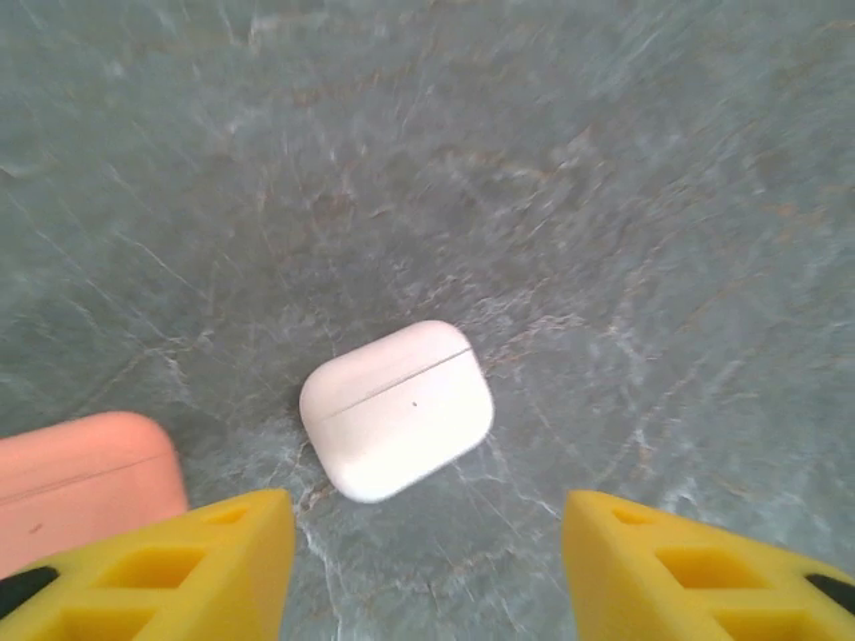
**Question:** Measure the width of the white charging case located at column 397, row 406 from the image. (in inches) Roughly is fine.
**Answer:** 2

**Question:** In the actual world, the table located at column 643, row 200 is how far from the white charging case located at column 397, row 406 in inches? Roughly is fine.
**Answer:** 7

**Question:** please estimate depth for the table
(in inches) Roughly is fine.
**Answer:** 10

**Question:** Compute the depth of the pink case located at column 82, row 474 in camera coordinates. (in inches) Roughly is fine.
**Answer:** 5

